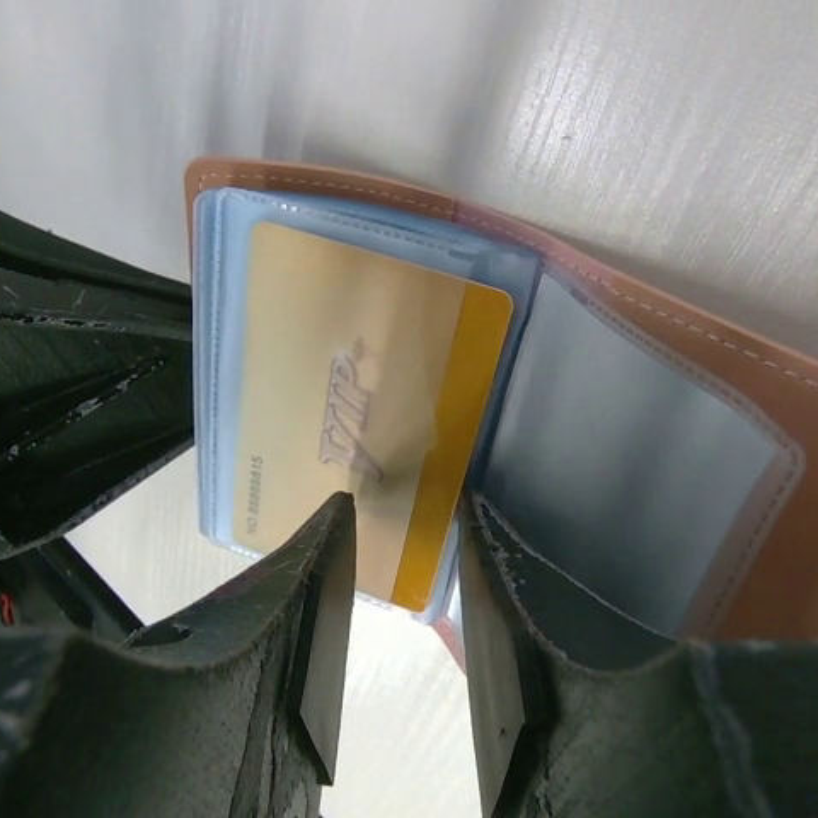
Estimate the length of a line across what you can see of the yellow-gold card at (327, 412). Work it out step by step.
Physical size ~ 5.3 cm
Endpoints: (242, 387), (468, 453)
Size in the image = sqrt((468 - 242)**2 + (453 - 387)**2) = 235 px
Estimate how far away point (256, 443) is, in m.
0.155
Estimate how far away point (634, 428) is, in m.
0.113
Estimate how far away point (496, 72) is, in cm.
12.5
